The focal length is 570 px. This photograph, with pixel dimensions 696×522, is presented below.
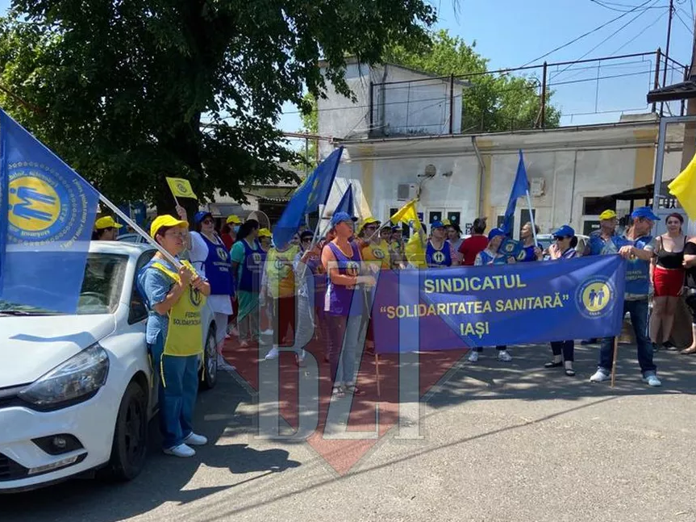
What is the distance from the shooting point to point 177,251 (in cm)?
433

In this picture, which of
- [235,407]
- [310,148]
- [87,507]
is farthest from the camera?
[310,148]

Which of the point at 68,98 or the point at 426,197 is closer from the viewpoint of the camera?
the point at 68,98

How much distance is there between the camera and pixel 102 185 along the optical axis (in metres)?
9.93

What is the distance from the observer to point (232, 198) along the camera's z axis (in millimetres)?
11273

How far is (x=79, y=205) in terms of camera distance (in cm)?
393

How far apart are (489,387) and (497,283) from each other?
3.77ft

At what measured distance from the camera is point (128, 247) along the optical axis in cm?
507

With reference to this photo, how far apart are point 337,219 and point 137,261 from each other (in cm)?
199

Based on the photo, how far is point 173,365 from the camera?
4.27 meters

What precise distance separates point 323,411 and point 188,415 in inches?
55.3

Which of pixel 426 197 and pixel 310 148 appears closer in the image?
pixel 426 197

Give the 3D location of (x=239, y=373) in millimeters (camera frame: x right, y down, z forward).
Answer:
(-1324, 1362, 6900)

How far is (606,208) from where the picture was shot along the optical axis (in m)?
17.2

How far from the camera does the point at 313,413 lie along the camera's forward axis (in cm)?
543

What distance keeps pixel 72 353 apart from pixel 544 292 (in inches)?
186

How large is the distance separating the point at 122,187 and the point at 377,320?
231 inches

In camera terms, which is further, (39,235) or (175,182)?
(175,182)

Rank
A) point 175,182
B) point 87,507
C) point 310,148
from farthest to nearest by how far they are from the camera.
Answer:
1. point 310,148
2. point 175,182
3. point 87,507

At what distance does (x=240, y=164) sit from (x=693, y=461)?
27.9 feet

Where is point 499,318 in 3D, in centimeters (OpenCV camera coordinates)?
(166, 63, 626)

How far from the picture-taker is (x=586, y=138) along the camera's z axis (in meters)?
16.3

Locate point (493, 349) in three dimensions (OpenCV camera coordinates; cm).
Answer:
(209, 128, 823)
